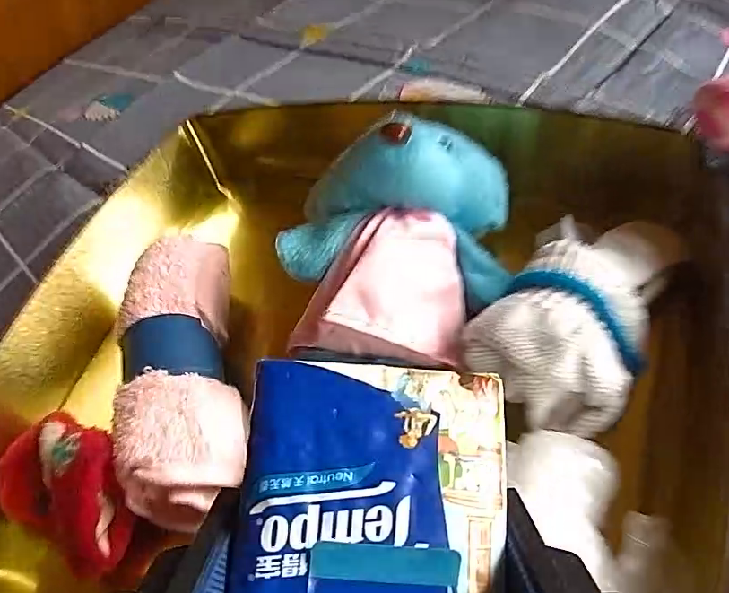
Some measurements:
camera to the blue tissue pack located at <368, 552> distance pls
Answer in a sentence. The picture puts the blue tissue pack located at <368, 552> at a depth of 0.089 m.
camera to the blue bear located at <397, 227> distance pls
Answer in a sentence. The picture puts the blue bear located at <397, 227> at a depth of 0.195 m.
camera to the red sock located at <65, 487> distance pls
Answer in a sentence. The picture puts the red sock located at <65, 487> at a depth of 0.162 m.
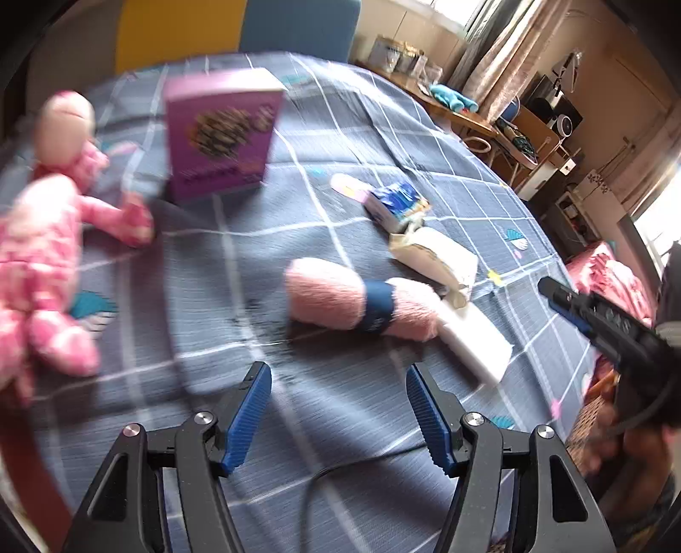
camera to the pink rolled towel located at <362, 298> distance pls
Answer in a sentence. The picture puts the pink rolled towel located at <362, 298> at a depth of 0.183 m.
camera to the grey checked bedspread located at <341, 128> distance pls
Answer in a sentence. The picture puts the grey checked bedspread located at <341, 128> at a depth of 0.370 m.
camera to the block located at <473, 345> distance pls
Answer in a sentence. The picture puts the block located at <473, 345> at a depth of 0.218 m.
